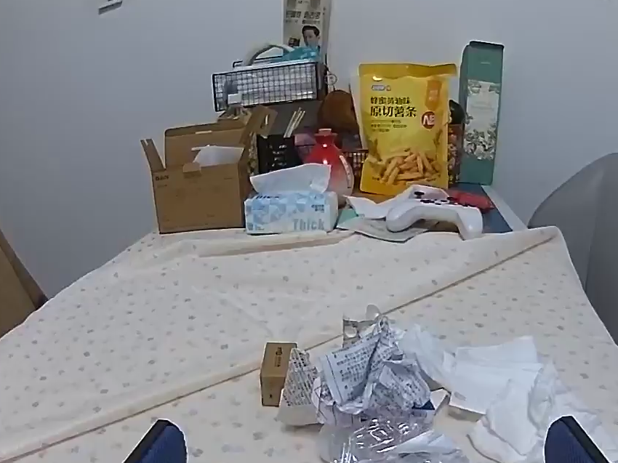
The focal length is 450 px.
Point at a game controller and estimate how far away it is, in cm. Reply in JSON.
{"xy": [428, 204], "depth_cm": 69.8}
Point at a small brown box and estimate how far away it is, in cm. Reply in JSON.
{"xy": [275, 361], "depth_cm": 34.8}
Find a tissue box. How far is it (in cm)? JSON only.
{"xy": [307, 211], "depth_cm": 67.5}
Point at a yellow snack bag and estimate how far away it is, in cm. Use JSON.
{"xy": [404, 112], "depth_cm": 86.7}
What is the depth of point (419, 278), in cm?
52.4
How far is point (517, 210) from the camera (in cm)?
113.8
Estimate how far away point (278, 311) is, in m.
0.48
